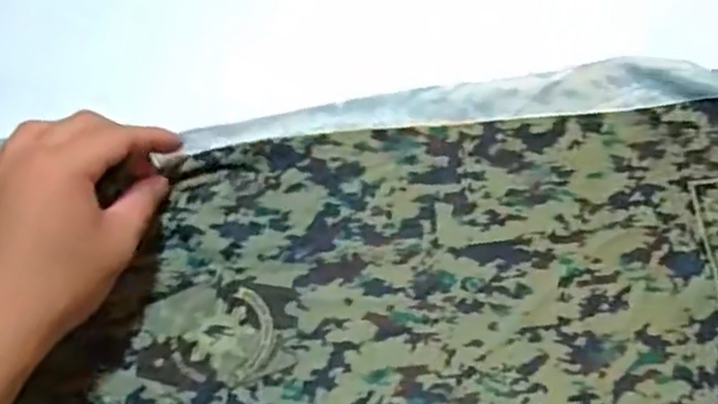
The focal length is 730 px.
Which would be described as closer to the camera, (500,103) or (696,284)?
(696,284)

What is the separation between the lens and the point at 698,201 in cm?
42.0

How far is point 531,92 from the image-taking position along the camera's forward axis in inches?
17.83

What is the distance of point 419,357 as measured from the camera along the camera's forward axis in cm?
40.0

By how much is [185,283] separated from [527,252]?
195 millimetres

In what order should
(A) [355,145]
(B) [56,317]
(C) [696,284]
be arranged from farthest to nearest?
(A) [355,145]
(C) [696,284]
(B) [56,317]

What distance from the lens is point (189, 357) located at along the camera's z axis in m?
0.41

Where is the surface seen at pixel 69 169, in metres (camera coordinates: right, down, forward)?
(-0.140, -0.017, 0.381)

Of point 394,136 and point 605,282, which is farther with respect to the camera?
point 394,136

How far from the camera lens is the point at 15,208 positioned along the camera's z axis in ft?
1.19

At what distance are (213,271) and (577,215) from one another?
213 millimetres

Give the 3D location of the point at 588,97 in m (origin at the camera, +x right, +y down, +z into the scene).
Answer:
(0.149, -0.067, 0.450)

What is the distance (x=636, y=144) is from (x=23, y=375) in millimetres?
351

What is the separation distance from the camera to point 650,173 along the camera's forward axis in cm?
42.8

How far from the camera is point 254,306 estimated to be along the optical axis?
417 millimetres

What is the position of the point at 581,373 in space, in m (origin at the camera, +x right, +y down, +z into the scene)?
(0.123, 0.093, 0.389)

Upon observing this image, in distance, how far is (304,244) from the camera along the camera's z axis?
429 millimetres

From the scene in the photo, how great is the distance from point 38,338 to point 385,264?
0.573 ft

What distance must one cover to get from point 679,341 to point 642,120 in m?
0.14

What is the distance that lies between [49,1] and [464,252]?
13.14 inches

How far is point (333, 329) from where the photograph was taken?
0.41 m

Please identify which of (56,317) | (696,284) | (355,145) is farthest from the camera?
(355,145)

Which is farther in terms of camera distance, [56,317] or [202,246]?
[202,246]
